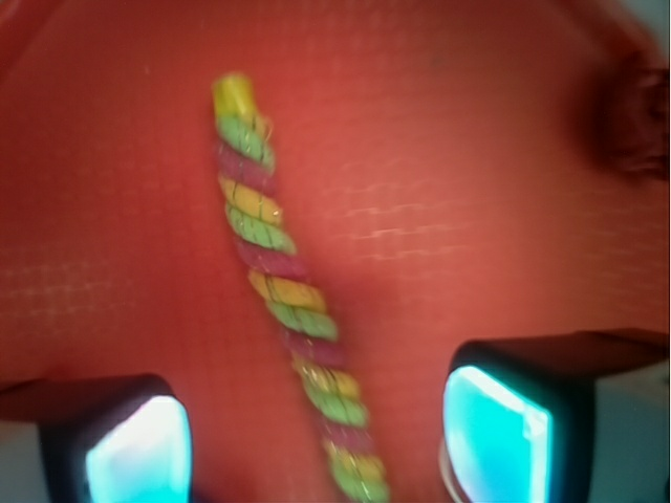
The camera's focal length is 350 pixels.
Operator: Find the depth of the point at column 129, row 94.
Robot: About 11.8 cm
Operator: Which lies at the greater depth: the point at column 608, row 288 or the point at column 643, row 125?
Robot: The point at column 608, row 288
Operator: Camera distance of the point at column 85, row 356?
Robot: About 12.4 cm
Operator: Estimate how far from the lens the point at column 29, row 70 is.
Robot: About 11.6 cm
Operator: Tell me how far into the scene the point at column 60, row 150 sits, measured from the camera.
Robot: About 11.9 cm
Operator: what is distance between the point at column 29, row 70 and the point at column 544, row 313
Robot: About 21.5 cm
Operator: how far is it the point at column 643, row 125 to the point at column 608, row 288
Robot: About 6.2 cm
Operator: Estimate depth: the point at column 544, row 313.
Robot: About 12.8 cm
